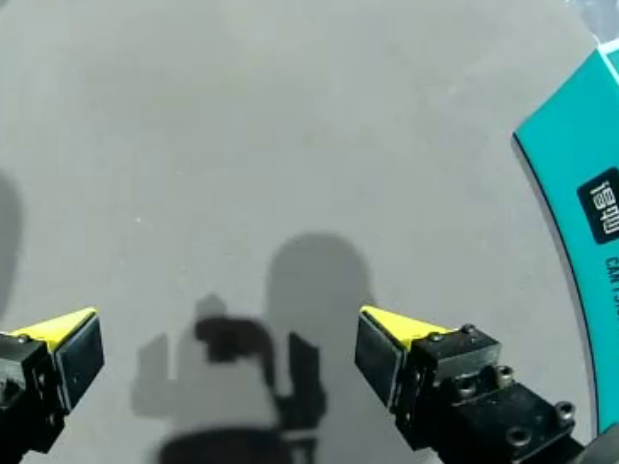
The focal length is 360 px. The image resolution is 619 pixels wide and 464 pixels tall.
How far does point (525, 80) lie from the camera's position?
1.110 feet

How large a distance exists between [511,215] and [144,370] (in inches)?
13.02

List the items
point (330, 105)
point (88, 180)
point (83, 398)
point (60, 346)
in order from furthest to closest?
point (330, 105)
point (88, 180)
point (83, 398)
point (60, 346)

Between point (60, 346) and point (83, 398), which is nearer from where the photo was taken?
point (60, 346)

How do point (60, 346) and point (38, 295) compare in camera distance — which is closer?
point (60, 346)

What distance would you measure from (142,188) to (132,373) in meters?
0.145

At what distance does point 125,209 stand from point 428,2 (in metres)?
0.398

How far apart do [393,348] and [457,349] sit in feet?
0.068

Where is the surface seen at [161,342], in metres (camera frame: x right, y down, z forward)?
(-0.103, 0.083, 0.236)

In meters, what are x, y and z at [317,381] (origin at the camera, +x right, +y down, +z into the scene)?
(0.010, 0.108, 0.245)

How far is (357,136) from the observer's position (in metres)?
0.292

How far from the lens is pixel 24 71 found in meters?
0.266

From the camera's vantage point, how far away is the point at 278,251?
0.862 ft

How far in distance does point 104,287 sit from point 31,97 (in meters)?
0.218

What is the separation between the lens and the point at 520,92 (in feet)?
1.090

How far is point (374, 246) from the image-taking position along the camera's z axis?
0.895 ft

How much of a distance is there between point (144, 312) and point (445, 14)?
43.6 cm

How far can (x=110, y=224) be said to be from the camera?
24.9cm

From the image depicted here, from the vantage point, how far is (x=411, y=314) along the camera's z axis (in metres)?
0.265

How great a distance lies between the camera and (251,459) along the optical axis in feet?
0.738

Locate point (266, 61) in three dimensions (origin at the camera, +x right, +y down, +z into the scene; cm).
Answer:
(-3.5, -15.4, 29.9)

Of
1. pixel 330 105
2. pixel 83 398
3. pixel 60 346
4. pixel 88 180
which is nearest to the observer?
pixel 60 346

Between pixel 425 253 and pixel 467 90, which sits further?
pixel 467 90
